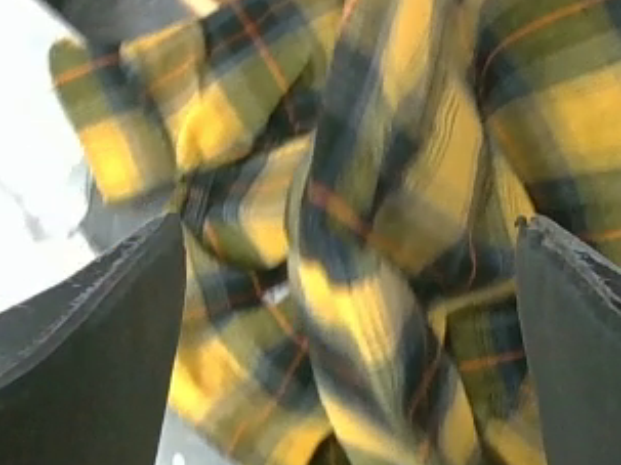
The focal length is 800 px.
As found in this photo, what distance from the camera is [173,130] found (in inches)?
22.24

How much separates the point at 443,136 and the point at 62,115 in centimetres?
37.6

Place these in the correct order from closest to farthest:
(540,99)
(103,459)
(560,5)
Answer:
(103,459), (560,5), (540,99)

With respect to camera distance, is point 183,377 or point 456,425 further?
point 183,377

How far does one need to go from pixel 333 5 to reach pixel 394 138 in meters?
0.330

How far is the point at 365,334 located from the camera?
22.8 cm

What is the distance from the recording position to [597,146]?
0.409m

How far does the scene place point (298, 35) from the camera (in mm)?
547

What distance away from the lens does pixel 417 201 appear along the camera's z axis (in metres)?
0.296

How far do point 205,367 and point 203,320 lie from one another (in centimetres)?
4.4

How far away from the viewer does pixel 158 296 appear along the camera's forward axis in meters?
0.131

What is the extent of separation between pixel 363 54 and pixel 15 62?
1.364 feet

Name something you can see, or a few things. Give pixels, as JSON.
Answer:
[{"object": "shirt", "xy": [482, 25]}]

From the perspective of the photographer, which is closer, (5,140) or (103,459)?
(103,459)

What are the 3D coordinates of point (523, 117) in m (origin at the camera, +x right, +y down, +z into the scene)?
(0.113, -0.061, 0.415)

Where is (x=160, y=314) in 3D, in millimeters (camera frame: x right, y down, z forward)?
(-24, 13, 133)

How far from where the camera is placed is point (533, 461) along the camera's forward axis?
17.55 inches

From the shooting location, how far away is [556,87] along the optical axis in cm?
39.6
